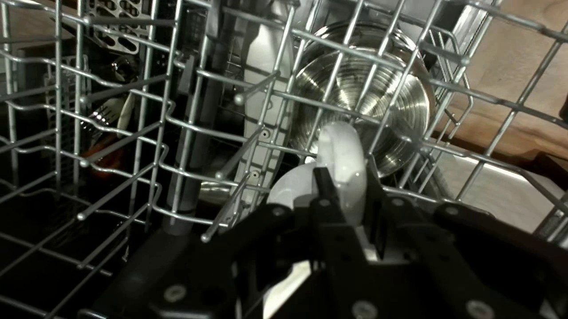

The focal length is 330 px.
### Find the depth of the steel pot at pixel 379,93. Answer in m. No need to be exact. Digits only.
0.42

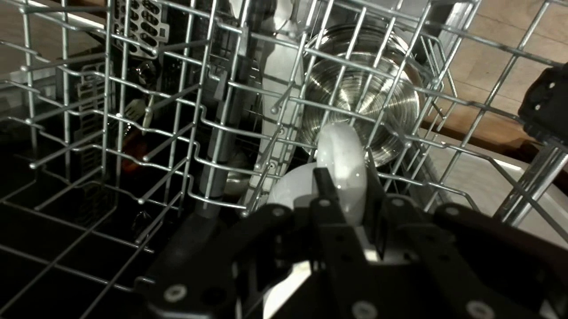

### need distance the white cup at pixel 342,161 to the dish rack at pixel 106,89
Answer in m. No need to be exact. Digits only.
0.27

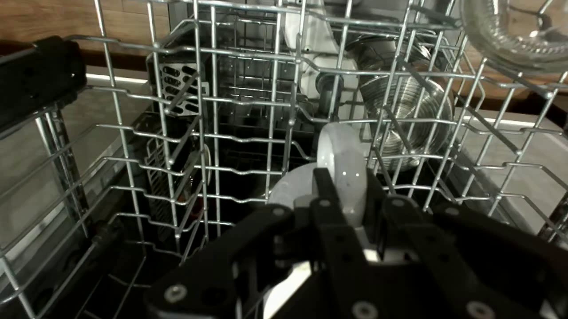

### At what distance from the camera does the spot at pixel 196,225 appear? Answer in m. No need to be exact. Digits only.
0.40

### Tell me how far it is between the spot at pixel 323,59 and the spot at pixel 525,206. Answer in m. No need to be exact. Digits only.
0.41

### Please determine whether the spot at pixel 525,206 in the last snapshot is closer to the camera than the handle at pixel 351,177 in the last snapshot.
Nope

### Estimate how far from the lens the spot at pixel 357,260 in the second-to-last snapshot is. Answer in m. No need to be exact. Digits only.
0.09

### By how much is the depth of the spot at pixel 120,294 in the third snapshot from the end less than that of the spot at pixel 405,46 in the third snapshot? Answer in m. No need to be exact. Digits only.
0.05

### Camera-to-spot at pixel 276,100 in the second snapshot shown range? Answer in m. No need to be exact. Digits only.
0.32

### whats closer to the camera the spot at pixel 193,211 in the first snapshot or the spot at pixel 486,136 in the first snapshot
spot at pixel 193,211 in the first snapshot

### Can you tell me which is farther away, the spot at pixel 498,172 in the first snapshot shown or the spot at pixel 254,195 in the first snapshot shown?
spot at pixel 498,172 in the first snapshot shown

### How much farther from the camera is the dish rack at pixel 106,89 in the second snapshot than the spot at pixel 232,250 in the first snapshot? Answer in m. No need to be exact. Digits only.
0.22

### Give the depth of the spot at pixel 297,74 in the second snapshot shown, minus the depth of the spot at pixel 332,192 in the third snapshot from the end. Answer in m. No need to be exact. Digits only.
0.14

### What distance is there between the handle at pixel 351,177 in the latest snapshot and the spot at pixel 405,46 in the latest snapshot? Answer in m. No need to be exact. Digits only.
0.20

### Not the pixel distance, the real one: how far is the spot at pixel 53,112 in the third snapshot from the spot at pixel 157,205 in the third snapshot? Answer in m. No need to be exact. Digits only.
0.17

